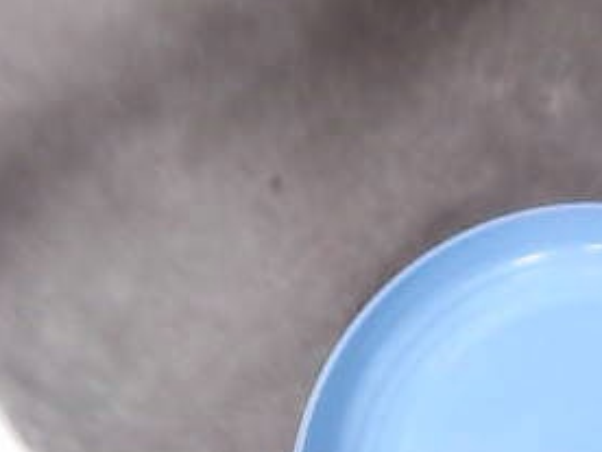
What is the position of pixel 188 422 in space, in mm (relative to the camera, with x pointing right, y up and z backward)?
(-45, -80, -407)

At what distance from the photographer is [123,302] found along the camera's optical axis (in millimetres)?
446

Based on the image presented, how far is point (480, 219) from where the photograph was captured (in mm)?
392

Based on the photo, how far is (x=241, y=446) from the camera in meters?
0.393

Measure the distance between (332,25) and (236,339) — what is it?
6.08 inches

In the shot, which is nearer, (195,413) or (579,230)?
(579,230)

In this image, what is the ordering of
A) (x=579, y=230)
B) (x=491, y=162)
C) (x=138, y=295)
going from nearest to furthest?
(x=579, y=230) → (x=491, y=162) → (x=138, y=295)

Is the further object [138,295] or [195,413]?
[138,295]

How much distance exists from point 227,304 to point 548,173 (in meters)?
0.145

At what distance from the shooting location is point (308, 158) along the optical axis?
439mm

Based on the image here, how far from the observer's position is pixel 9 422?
0.443 metres

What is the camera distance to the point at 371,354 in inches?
14.27

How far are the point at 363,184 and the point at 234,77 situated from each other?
3.69 inches

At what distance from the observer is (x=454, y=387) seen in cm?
35.6

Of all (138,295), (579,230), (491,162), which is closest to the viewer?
(579,230)

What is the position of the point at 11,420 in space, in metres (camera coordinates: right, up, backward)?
(-0.123, -0.084, -0.443)

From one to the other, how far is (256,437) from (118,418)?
6.5cm

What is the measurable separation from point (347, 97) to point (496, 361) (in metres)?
0.149

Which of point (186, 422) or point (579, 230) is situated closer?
point (579, 230)

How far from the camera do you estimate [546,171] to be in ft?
1.275

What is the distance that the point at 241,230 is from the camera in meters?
0.437

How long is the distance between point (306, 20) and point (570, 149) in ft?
0.489

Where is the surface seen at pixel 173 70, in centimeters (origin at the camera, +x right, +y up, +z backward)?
(-6.0, 7.4, -49.3)
